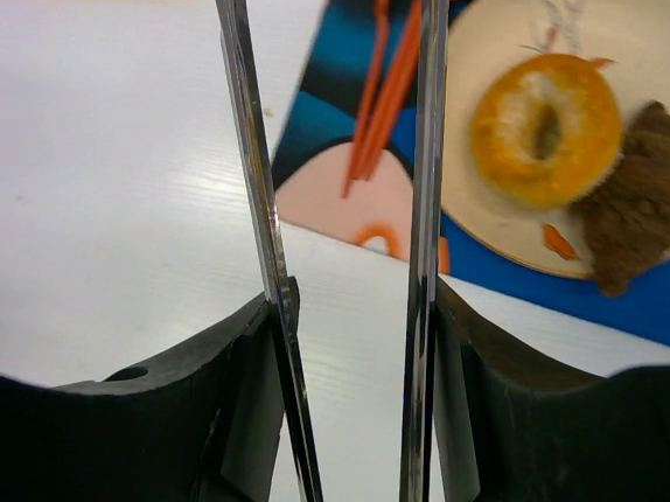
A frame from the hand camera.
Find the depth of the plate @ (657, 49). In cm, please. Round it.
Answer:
About 30 cm from the camera.
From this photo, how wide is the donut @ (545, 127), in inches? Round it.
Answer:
I'd put it at 3 in.
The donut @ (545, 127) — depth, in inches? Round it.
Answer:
Somewhere near 10 in.
